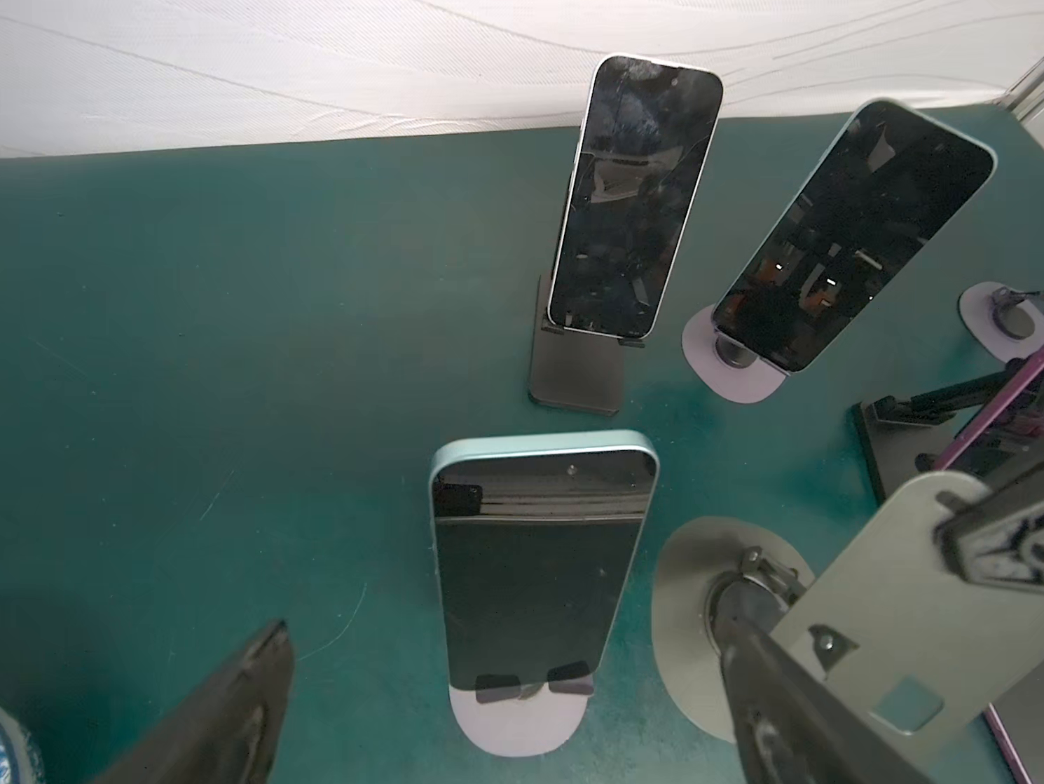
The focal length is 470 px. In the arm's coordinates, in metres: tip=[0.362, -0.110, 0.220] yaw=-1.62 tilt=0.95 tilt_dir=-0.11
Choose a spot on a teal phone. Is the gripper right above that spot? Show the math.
Teal phone: pixel (538, 504)
Where the gripper would land: (477, 649)
Gap right in the image ≈ 0.015 m
Gap up in the image ≈ 0.038 m
Image right, in the arm's axes = (cos(yaw), sin(yaw)) = (cos(-1.62), sin(-1.62)) = (-0.049, -0.999)
Image up, in the arm's axes = (-sin(yaw), cos(yaw)) = (0.999, -0.049)
Move = gap right · image right + gap up · image up = 0.015 · (-0.049, -0.999) + 0.038 · (0.999, -0.049) = (0.037, -0.017) m
Target = tip + move = (0.362, -0.110) + (0.037, -0.017) = (0.399, -0.127) m
Distance to move = √(0.037² + (-0.017)²) = 0.041 m
Lined up (within 0.02 m)? 0.041 ≥ 0.02, so no
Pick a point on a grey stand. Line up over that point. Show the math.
Grey stand: pixel (576, 378)
Where the gripper would land: (477, 649)
Gap right in the image ≈ 0.075 m
Gap up in the image ≈ 0.169 m
Image right, in the arm's axes = (cos(yaw), sin(yaw)) = (cos(-1.62), sin(-1.62)) = (-0.049, -0.999)
Image up, in the arm's axes = (-sin(yaw), cos(yaw)) = (0.999, -0.049)
Move = gap right · image right + gap up · image up = 0.075 · (-0.049, -0.999) + 0.169 · (0.999, -0.049) = (0.165, -0.083) m
Target = tip + move = (0.362, -0.110) + (0.165, -0.083) = (0.527, -0.193) m
Distance to move = √(0.165² + (-0.083)²) = 0.185 m
Lined up before the move (within 0.02 m)? 0.185 ≥ 0.02, so no
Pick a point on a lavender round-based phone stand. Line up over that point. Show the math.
Lavender round-based phone stand: pixel (748, 384)
Where the gripper would land: (477, 649)
Gap right in the image ≈ 0.216 m
Gap up in the image ≈ 0.172 m
Image right, in the arm's axes = (cos(yaw), sin(yaw)) = (cos(-1.62), sin(-1.62)) = (-0.049, -0.999)
Image up, in the arm's axes = (-sin(yaw), cos(yaw)) = (0.999, -0.049)
Move = gap right · image right + gap up · image up = 0.216 · (-0.049, -0.999) + 0.172 · (0.999, -0.049) = (0.161, -0.224) m
Target = tip + move = (0.362, -0.110) + (0.161, -0.224) = (0.523, -0.334) m
Distance to move = √(0.161² + (-0.224)²) = 0.276 m
Lined up before the move (within 0.02 m)? 0.276 ≥ 0.02, so no
